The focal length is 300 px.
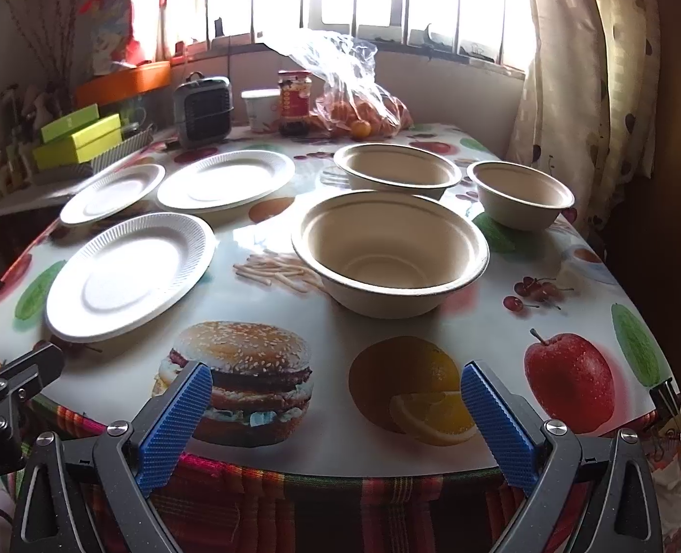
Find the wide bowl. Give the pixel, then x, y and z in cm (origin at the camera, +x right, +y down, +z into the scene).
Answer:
(397, 172), at (6.9, -12.4, 34.2)

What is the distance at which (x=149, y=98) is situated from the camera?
0.61 meters

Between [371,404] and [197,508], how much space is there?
0.11 meters

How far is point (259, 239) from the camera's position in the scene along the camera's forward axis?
0.866 feet

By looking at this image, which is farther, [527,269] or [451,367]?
[527,269]

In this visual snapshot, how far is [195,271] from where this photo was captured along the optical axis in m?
0.21

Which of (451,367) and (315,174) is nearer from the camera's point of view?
(451,367)

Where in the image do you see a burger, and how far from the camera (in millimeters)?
(243, 380), 158 millimeters

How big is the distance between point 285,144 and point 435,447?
0.51 metres

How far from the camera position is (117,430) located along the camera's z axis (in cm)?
5.9

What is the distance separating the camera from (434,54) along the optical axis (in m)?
0.62

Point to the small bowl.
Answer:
(521, 194)

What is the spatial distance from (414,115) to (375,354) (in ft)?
2.48

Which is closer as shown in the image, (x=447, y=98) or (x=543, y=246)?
(x=543, y=246)

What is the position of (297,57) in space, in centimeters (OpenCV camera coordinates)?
(-8.9, -47.0, 51.9)

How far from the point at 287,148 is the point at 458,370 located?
1.475ft

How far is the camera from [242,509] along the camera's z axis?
0.12 meters

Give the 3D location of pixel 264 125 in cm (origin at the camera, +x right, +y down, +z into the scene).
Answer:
(-16.0, -32.1, 56.9)

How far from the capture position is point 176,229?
26.5 centimetres

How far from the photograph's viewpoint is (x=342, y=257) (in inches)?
9.23
